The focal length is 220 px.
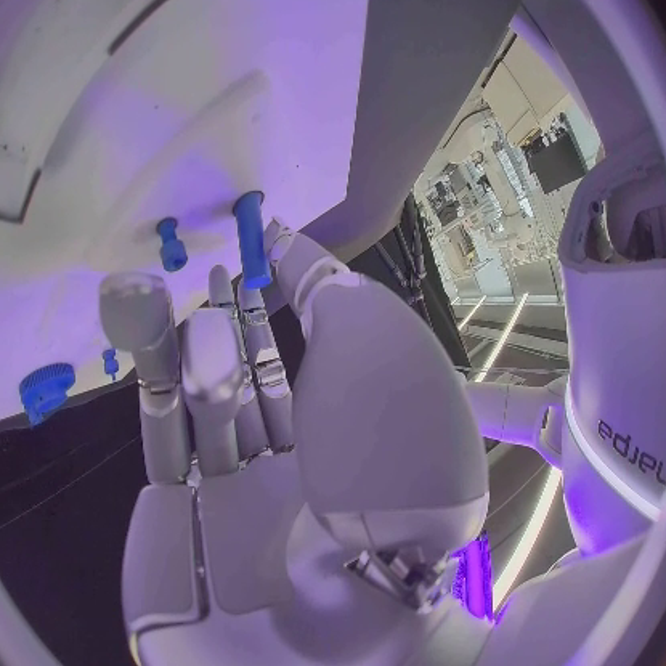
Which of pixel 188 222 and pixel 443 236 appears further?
pixel 443 236

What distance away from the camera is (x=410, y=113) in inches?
5.21

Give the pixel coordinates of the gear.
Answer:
(45, 390)

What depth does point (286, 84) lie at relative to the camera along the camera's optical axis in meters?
0.066

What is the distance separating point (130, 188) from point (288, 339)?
63.4 centimetres

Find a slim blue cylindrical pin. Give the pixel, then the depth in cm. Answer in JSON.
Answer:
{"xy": [252, 239], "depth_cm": 11.0}

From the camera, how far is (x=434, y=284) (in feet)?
4.676

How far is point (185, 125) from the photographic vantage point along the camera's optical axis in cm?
5.3

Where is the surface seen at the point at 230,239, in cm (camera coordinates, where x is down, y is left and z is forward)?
(-5.6, 7.7, 14.4)

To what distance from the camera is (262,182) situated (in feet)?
0.374

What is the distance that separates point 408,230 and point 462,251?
11.676ft

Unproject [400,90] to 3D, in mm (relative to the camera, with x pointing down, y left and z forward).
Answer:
(-127, -49, 104)

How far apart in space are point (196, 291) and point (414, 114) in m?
0.237

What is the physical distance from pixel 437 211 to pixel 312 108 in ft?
13.016

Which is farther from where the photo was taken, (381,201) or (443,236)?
(443,236)

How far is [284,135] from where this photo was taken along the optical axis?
9.3 cm

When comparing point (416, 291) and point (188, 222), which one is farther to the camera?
point (416, 291)

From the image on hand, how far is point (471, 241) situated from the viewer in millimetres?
3273

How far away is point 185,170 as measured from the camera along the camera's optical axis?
0.069m
